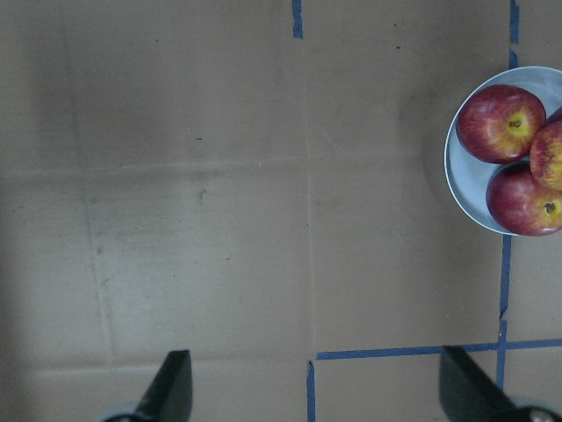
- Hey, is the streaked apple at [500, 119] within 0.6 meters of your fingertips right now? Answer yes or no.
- yes
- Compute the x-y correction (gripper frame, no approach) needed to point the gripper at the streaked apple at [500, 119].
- 0.194 meters right, 0.122 meters up
